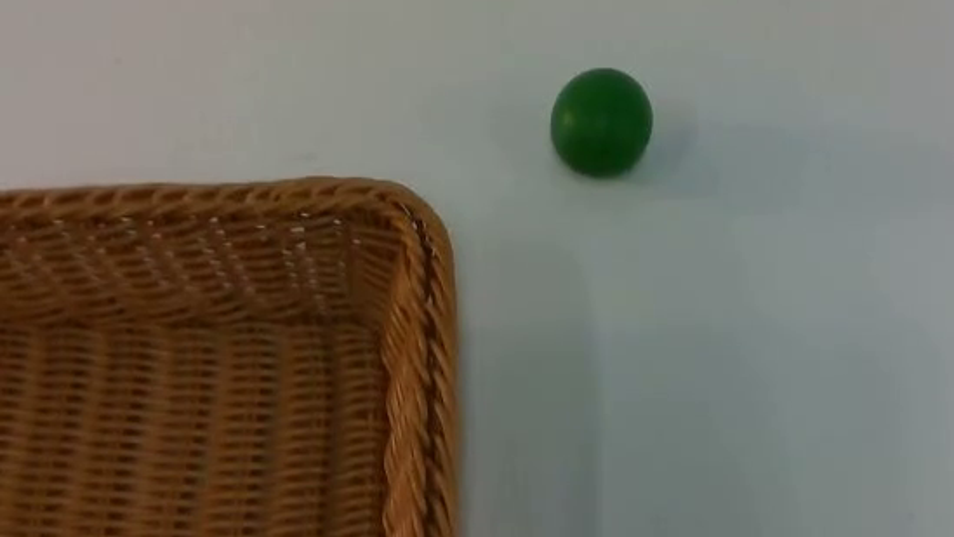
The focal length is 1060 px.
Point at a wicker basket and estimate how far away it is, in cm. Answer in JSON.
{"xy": [230, 355], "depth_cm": 41.8}
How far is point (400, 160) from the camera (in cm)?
47.0
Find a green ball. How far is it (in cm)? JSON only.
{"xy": [600, 129], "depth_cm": 43.2}
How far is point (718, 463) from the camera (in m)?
0.41
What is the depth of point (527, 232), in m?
0.45
